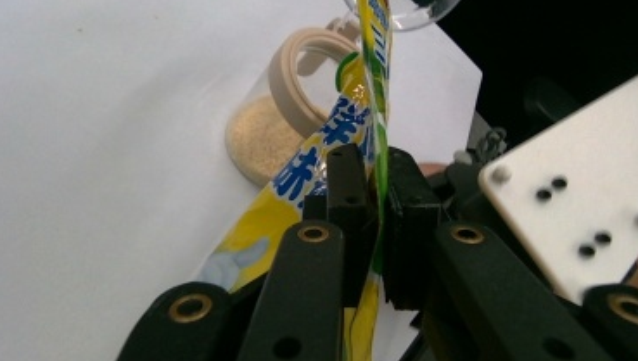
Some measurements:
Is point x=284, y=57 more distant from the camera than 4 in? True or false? true
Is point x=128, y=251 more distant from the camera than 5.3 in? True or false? true
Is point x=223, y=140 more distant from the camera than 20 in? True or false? false
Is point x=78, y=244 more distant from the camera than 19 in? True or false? false
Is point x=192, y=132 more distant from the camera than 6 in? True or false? true
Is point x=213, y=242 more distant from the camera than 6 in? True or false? true
